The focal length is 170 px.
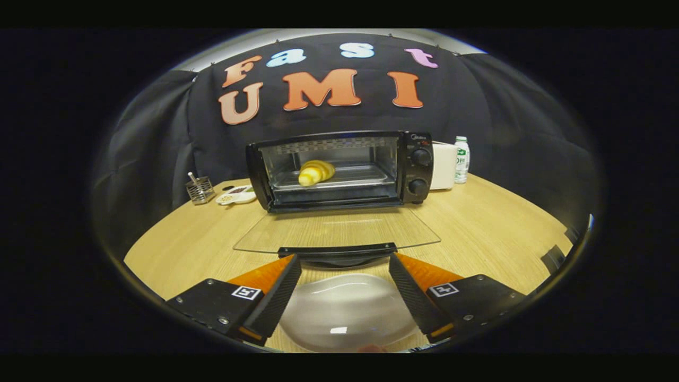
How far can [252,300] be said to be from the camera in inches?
2.62

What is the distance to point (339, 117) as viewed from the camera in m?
0.74

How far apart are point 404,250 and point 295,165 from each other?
408mm

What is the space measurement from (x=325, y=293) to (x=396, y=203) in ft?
0.78

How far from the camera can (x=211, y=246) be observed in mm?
263

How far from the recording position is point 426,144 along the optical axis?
283 mm

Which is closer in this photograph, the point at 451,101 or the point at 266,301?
the point at 266,301

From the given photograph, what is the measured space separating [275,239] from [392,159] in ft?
0.94

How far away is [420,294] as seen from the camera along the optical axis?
78 mm

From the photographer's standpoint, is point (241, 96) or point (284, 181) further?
point (241, 96)

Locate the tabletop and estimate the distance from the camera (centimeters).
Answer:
(477, 223), 26.6 centimeters

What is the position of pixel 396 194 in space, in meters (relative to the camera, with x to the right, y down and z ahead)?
(0.108, -0.009, 0.343)

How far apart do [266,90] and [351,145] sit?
29.33 inches

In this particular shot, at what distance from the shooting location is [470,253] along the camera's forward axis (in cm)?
20.0

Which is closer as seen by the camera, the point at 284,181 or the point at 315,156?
the point at 284,181

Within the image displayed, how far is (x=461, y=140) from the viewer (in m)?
0.43

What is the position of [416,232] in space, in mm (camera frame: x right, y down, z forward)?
(123, 67, 273)

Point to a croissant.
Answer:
(316,172)

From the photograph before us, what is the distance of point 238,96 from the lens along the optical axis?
65.8cm
